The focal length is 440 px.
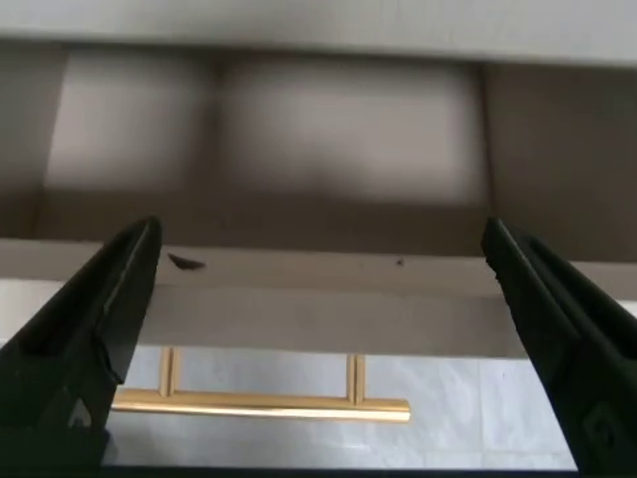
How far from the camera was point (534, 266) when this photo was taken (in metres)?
0.11

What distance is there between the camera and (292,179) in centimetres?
33.0

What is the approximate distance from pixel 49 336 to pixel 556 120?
0.28 m

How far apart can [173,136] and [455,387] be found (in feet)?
1.78

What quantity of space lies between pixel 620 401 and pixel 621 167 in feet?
0.56

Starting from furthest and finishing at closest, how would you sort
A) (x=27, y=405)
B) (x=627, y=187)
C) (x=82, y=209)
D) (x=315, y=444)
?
(x=315, y=444), (x=82, y=209), (x=627, y=187), (x=27, y=405)

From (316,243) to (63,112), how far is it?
0.22 metres

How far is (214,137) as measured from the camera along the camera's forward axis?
330mm

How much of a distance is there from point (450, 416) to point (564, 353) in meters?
0.63

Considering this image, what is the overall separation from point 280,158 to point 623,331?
0.27 meters

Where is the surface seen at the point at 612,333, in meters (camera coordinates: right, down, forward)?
(0.060, 0.019, 0.092)

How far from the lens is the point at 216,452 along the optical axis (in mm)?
618

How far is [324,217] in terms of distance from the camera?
0.33 metres

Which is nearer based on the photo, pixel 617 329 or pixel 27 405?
pixel 27 405

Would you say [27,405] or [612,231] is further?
[612,231]

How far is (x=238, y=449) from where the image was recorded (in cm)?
62.5

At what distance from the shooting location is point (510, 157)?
31.5cm

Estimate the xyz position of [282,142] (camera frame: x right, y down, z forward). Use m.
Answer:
(-0.029, -0.074, 0.334)

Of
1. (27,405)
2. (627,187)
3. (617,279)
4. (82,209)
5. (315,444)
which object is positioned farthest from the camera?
(315,444)

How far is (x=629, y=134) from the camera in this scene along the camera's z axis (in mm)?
207

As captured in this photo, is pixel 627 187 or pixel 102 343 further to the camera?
pixel 627 187

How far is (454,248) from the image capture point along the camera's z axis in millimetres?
328

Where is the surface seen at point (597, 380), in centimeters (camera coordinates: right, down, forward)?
(5.3, 2.7, 8.6)
